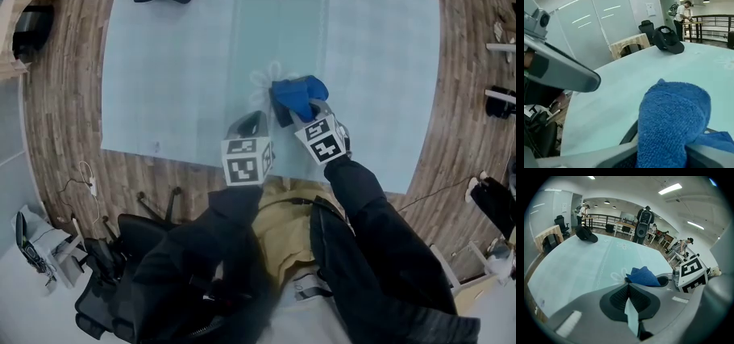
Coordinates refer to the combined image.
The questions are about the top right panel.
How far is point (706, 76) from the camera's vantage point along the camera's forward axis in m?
0.216

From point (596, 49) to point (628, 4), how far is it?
5.393 ft

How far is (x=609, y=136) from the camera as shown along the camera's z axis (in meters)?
0.196

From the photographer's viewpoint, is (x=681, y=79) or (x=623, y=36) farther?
(x=623, y=36)

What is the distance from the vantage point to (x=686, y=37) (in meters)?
3.177

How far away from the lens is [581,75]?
116mm

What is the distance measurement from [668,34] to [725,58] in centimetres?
40.0

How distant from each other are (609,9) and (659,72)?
316.0 centimetres

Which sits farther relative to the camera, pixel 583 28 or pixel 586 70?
pixel 583 28

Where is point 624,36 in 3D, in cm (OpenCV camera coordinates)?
(-19.7, -146.9, 299.4)

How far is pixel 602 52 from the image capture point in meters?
3.027

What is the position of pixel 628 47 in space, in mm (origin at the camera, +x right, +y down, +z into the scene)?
(-52, -1071, 2824)

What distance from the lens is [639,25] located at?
2813 millimetres

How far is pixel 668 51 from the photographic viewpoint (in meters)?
0.500

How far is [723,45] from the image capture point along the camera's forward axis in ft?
6.003

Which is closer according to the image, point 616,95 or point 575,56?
point 616,95

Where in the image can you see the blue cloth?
(668, 119)

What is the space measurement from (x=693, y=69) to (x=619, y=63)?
45.1 cm
